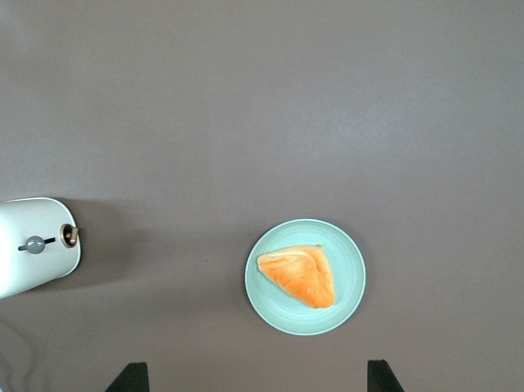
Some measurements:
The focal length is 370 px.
**Question:** Quick check: the plate wider than 30 centimetres? True or false?
**Answer:** false

**Question:** The plate is how far from the camera?
**Answer:** approx. 63.3 centimetres

